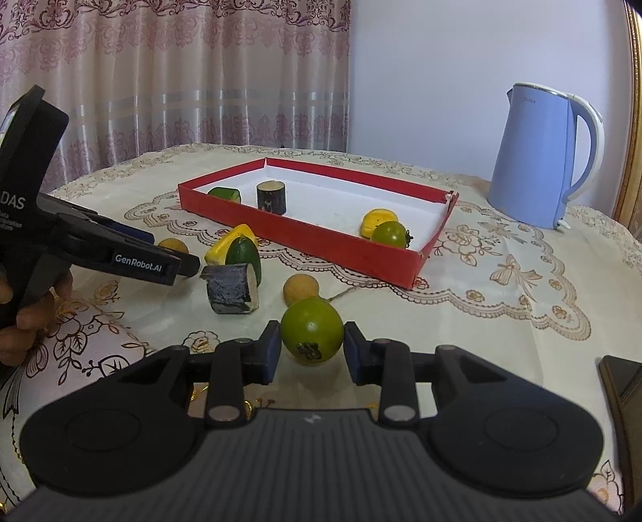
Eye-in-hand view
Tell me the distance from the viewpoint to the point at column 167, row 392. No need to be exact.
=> 61 mm
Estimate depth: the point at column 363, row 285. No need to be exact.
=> 245 mm
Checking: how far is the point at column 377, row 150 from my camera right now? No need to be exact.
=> 1323 mm
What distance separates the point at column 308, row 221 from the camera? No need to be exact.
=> 349 mm
